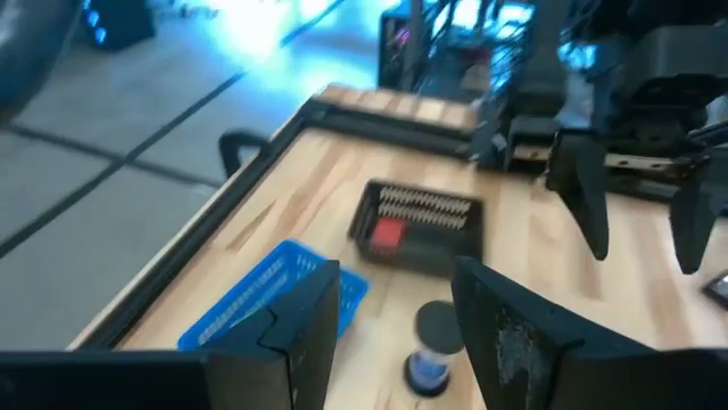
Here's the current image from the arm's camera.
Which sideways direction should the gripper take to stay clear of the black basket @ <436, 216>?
left

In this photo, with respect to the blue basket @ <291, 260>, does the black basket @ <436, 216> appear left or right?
right

